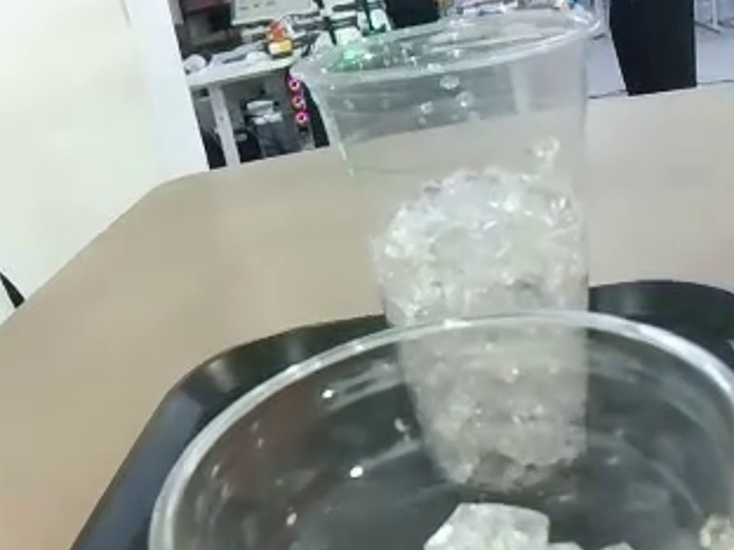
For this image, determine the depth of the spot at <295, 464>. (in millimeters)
The depth is 152 mm.

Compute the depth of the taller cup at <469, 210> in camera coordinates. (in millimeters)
Roughly 238 mm.

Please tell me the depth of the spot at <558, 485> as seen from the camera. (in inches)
It's 6.1 in away.

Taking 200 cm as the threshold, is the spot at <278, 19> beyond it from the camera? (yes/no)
yes

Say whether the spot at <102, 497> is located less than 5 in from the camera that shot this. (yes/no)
no

